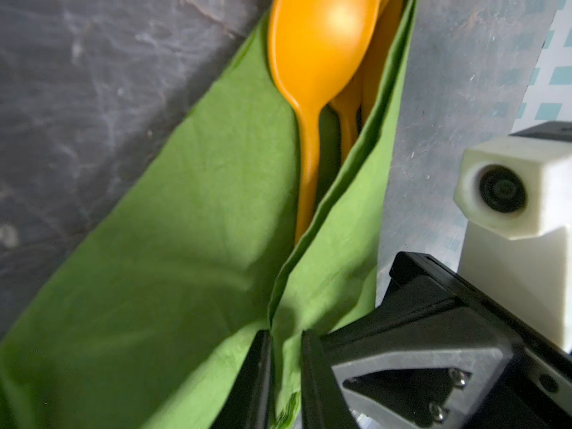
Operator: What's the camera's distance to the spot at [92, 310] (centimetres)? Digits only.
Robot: 6.1
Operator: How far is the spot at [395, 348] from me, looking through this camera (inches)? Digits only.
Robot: 4.0
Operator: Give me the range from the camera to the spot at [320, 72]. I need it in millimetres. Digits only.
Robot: 78
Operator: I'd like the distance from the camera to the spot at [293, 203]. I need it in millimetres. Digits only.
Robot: 98
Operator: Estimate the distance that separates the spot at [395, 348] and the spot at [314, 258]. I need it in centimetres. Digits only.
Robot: 4.8
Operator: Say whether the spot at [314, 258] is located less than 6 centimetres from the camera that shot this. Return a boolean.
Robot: False
